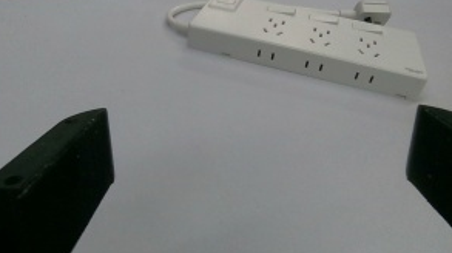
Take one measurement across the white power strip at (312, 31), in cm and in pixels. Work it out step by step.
Actual size ≈ 24.8 cm
Endpoints: (185, 4), (420, 55)
Apparent size = √((420 - 185)² + (55 - 4)²) = 240 px
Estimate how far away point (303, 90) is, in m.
0.291
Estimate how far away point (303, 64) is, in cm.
30.0
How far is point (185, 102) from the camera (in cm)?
26.7
